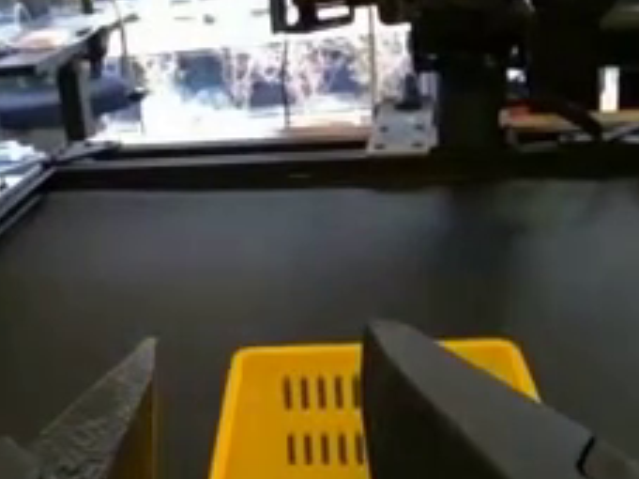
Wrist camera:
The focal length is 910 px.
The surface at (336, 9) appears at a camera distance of 0.700 m.
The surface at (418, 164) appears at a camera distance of 0.752 m.
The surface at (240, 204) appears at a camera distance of 0.719 m.
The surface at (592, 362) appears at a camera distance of 0.478 m.
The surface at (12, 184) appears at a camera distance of 0.767 m.
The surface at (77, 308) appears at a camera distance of 0.560 m.
